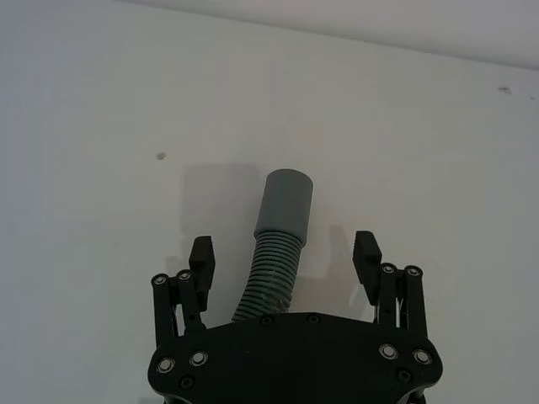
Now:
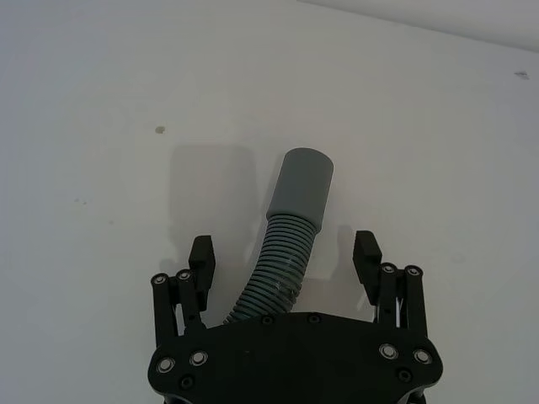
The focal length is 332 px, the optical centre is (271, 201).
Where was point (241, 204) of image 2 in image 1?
[238, 214]
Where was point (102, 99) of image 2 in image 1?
[108, 129]
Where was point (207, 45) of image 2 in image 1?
[200, 72]
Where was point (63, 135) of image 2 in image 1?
[75, 164]
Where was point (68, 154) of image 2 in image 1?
[80, 180]
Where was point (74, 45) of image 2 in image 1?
[81, 82]
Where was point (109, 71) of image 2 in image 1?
[113, 103]
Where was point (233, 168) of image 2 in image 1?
[229, 183]
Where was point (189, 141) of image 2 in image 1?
[189, 161]
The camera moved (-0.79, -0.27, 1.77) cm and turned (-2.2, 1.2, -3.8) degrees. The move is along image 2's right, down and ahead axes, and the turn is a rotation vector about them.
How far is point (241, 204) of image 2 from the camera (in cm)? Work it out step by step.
In image 1: (238, 214)
Lens distortion: small
Without the rotation = (238, 214) rotated by (2.2, -1.2, 3.8) degrees = (231, 199)
Parallax in x = 231 - 241 = -10 px
Pixels from centre = 231 - 271 = -40 px
Depth = (focal length × move right - pixels from centre × move ahead) / parallax = (332 × (-0.79) - (-40) × 1.77) / (-10) = (-262.28 - (-70.8)) / (-10) = -191.48 / (-10) = 19.1 cm
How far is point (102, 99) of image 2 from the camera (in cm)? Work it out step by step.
In image 1: (108, 129)
Lens distortion: small
Without the rotation = (108, 129) rotated by (2.2, -1.2, 3.8) degrees = (103, 104)
Parallax in y = 104 - 99 = 5 px, too small to triangulate
Estimated depth ≈ 21.2 cm
